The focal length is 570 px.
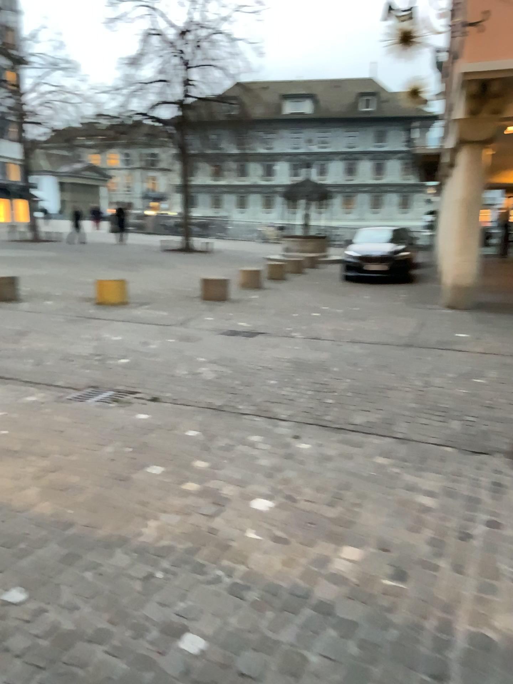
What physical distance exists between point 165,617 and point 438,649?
2.98ft

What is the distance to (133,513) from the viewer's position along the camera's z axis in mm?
2686

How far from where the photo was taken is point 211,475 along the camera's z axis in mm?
3125

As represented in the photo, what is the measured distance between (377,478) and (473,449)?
2.75 feet

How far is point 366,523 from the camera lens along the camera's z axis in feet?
8.65

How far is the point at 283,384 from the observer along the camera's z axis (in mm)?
4875

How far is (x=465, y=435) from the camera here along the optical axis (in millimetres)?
3799

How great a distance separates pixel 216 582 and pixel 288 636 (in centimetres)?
38

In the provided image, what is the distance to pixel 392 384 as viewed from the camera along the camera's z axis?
4.84m

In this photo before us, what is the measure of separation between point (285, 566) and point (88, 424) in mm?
2083

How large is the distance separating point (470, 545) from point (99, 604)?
5.10 feet

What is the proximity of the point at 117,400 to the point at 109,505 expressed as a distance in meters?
1.74

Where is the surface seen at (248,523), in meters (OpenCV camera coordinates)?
(-0.03, 0.86, 2.61)

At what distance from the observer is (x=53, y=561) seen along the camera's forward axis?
2.29 meters

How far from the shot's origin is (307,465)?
329 cm

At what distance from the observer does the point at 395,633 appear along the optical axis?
1924mm

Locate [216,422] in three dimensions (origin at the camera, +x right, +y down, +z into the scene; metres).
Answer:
(-0.27, 0.61, 4.00)

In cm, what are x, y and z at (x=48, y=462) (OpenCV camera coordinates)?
(-118, 73, 326)
